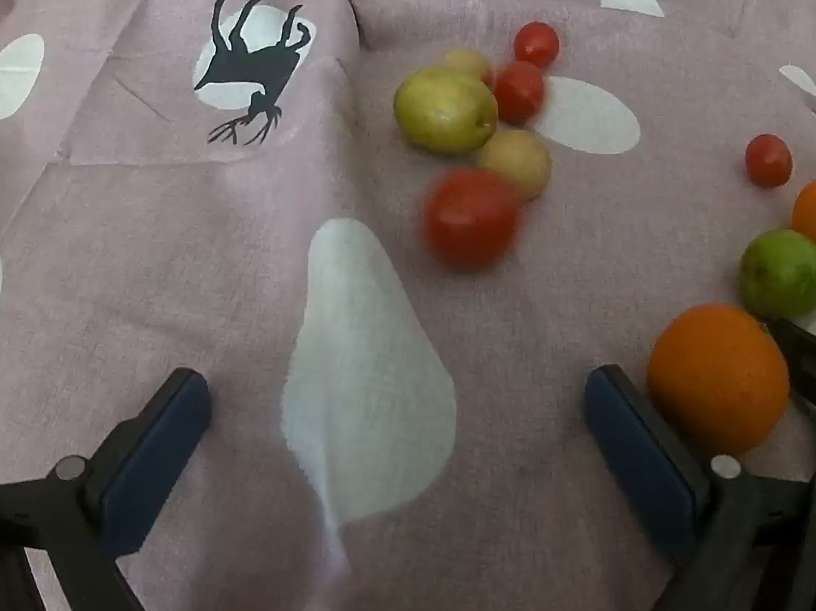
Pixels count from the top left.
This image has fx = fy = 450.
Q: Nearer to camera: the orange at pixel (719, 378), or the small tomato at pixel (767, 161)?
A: the orange
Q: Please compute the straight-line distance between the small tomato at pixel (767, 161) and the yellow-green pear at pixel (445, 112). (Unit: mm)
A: 158 mm
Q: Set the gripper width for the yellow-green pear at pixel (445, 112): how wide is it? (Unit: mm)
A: 42 mm
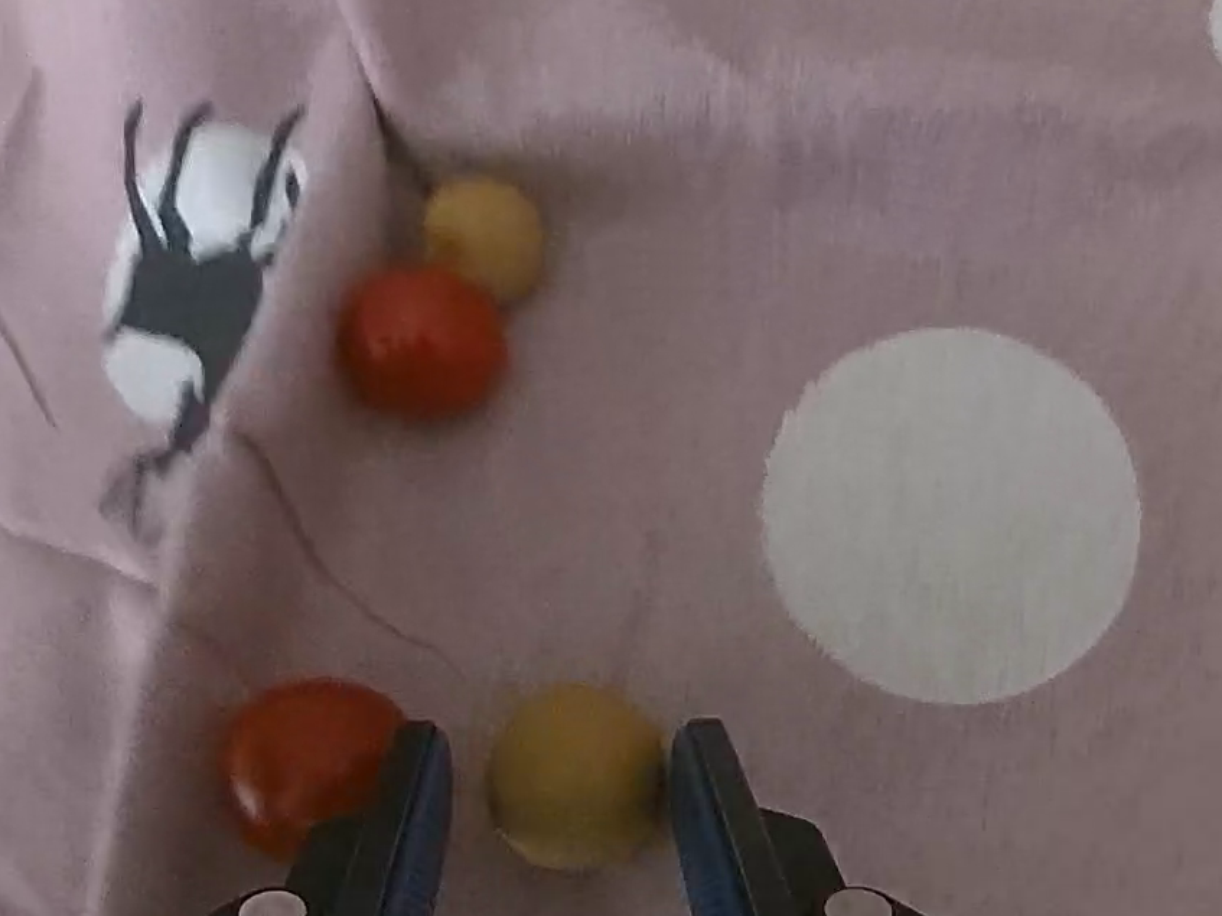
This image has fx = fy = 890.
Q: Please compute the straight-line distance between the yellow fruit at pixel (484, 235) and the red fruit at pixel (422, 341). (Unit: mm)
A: 26 mm
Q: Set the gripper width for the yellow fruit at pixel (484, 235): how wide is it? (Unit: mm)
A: 28 mm
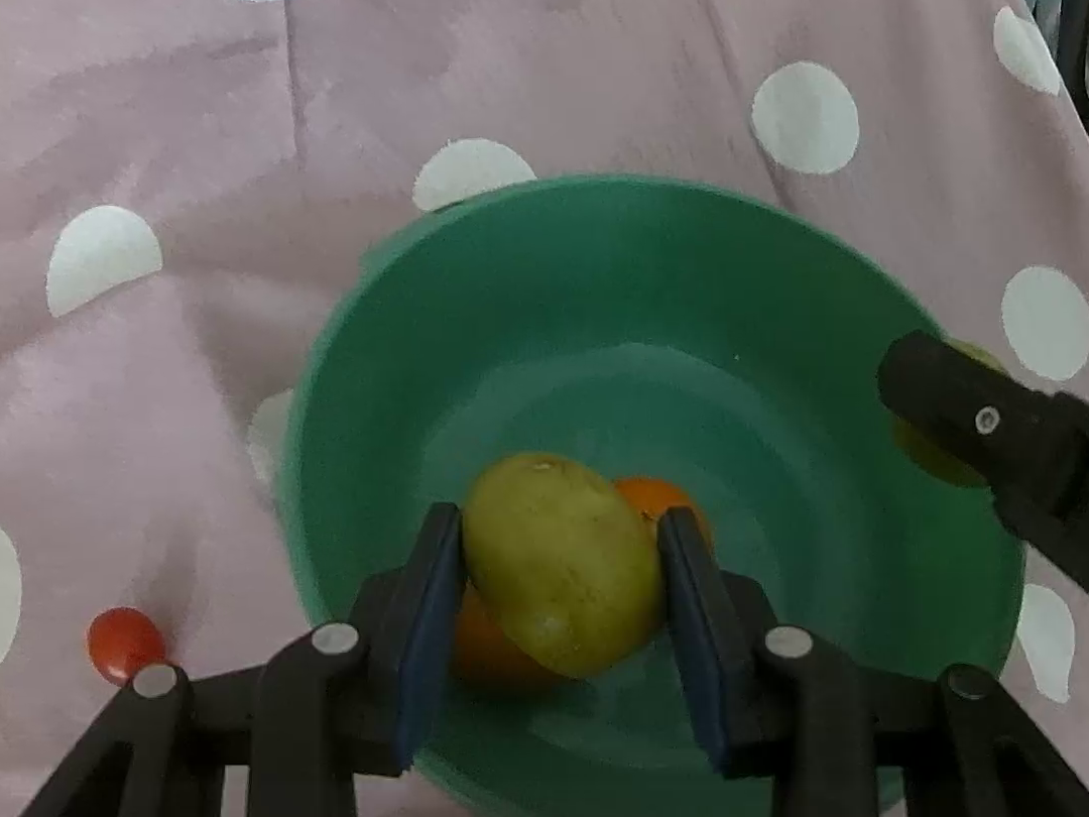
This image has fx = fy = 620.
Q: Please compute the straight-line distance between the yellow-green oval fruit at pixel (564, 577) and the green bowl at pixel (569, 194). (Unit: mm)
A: 139 mm
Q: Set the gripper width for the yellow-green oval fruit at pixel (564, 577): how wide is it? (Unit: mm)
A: 35 mm
